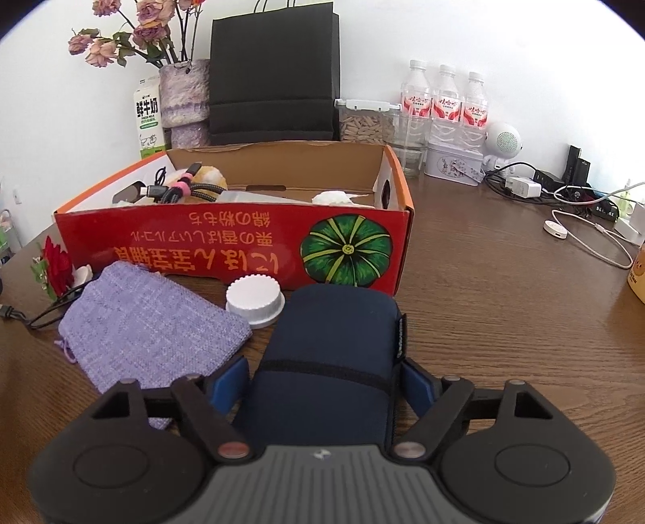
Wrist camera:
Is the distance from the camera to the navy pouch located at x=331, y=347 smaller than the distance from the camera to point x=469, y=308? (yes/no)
yes
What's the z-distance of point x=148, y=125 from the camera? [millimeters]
~545 mm
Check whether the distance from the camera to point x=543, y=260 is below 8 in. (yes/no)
no
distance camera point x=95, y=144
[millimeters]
~679 mm
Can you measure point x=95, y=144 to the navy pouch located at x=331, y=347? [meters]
~1.055 m
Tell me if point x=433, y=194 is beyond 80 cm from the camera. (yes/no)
no
